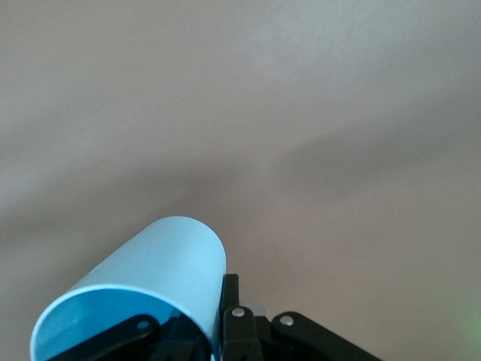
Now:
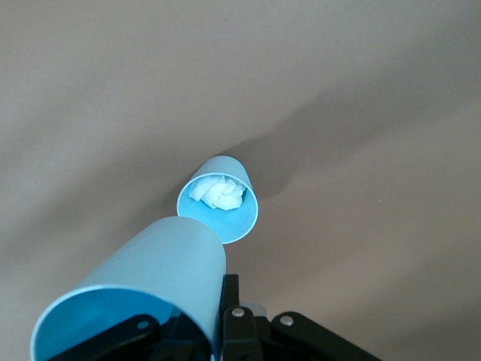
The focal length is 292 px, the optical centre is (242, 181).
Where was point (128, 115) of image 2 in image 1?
[66, 191]
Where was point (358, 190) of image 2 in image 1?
[257, 283]
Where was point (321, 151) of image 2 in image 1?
[228, 246]
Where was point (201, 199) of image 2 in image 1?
hidden
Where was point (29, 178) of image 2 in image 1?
out of view
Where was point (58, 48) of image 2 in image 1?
[15, 129]
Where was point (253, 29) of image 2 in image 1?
[180, 145]
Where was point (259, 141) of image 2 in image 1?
hidden
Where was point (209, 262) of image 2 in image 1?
moved
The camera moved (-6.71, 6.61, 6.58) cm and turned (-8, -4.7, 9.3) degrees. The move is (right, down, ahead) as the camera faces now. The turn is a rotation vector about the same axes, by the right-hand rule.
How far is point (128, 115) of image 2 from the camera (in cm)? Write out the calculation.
Match in image 1: (66, 191)
Lens distortion: small
Without the rotation = (66, 191) rotated by (8, 4.7, -9.3) degrees = (98, 176)
Parallax in y = 176 - 115 = 61 px
Pixels from centre = 176 - 181 = -5 px
Depth = (focal length * move down - pixels from centre * move ahead) / parallax = (292 * 6.61 - (-5) * 6.58) / 61 = (1930.12 - (-32.9)) / 61 = 1963.02 / 61 = 32.2 cm
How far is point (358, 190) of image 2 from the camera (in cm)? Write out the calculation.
Match in image 1: (257, 283)
Lens distortion: small
Without the rotation = (257, 283) rotated by (8, 4.7, -9.3) degrees = (293, 234)
Parallax in x = 293 - 358 = -65 px
Pixels from centre = 293 - 242 = 51 px
Depth = (focal length * move right - pixels from centre * move ahead) / parallax = (292 * (-6.71) - 51 * 6.58) / (-65) = (-1959.32 - 335.58) / (-65) = -2294.9 / (-65) = 35.3 cm
